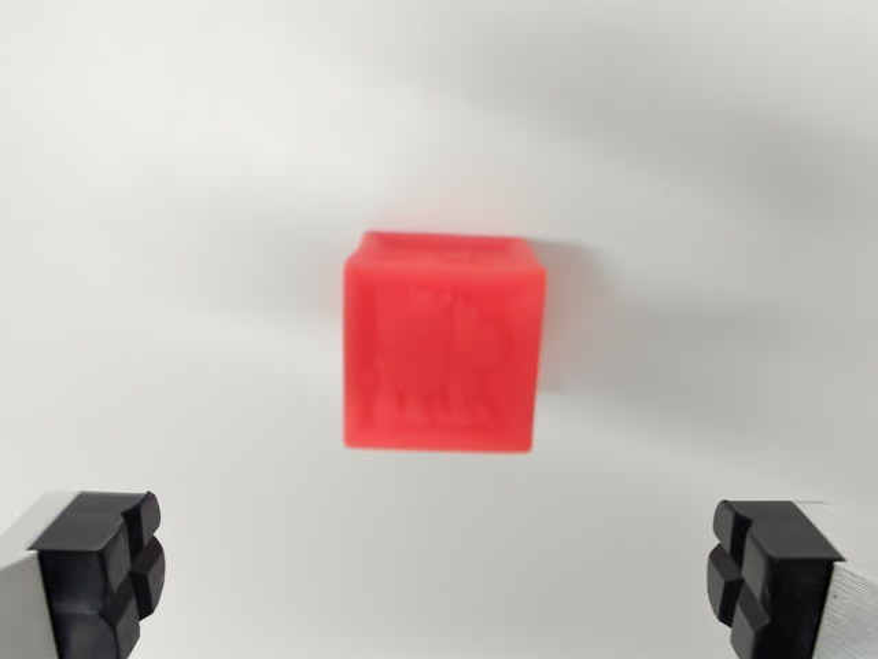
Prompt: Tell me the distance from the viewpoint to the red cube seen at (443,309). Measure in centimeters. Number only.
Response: 18.8

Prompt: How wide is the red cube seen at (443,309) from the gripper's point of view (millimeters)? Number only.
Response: 53

